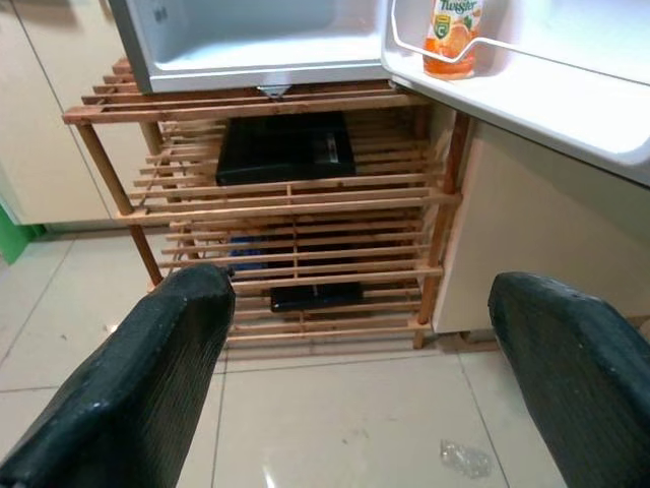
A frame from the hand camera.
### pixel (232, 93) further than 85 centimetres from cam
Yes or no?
no

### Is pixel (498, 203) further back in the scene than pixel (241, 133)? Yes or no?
no

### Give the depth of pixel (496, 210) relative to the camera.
71.1 centimetres

